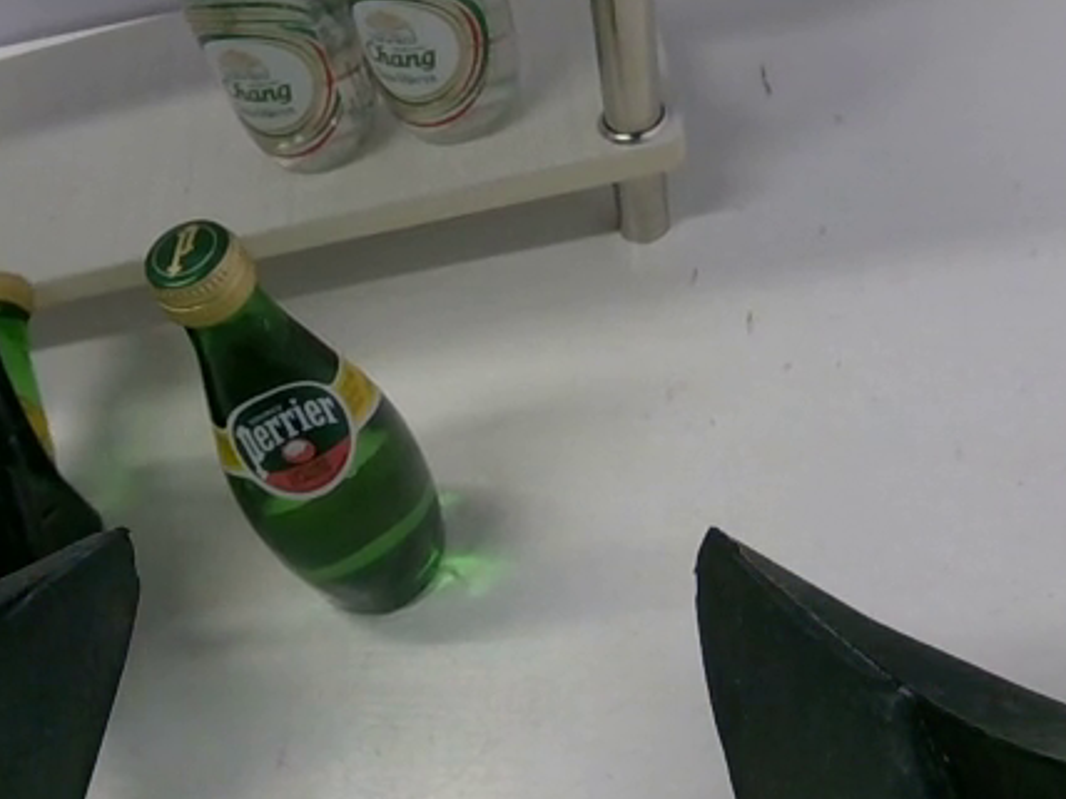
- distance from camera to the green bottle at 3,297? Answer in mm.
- 435 millimeters
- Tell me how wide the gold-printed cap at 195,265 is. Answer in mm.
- 27 millimeters
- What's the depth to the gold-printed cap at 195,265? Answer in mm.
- 262 millimeters
